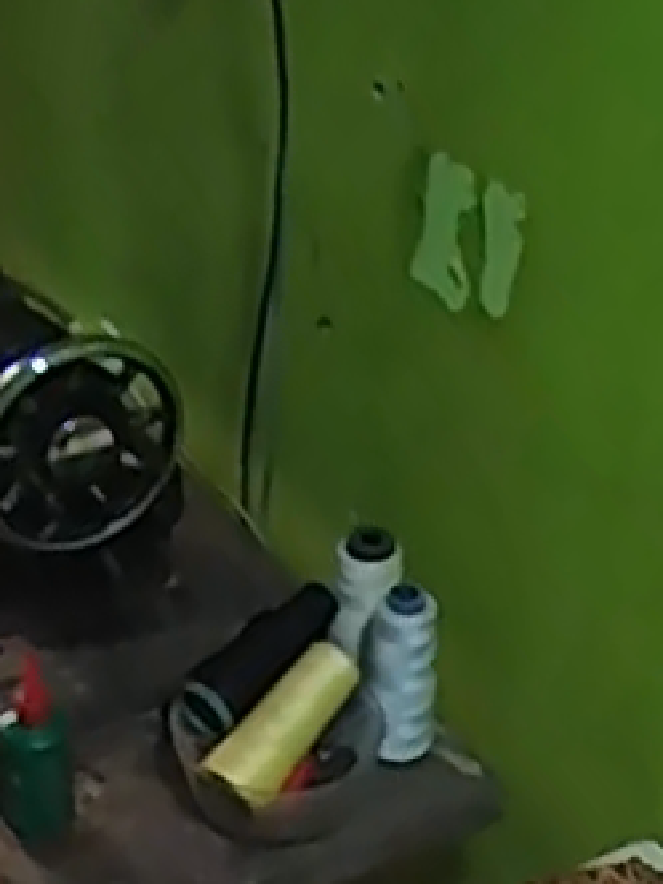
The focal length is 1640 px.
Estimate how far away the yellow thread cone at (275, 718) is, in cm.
95.3
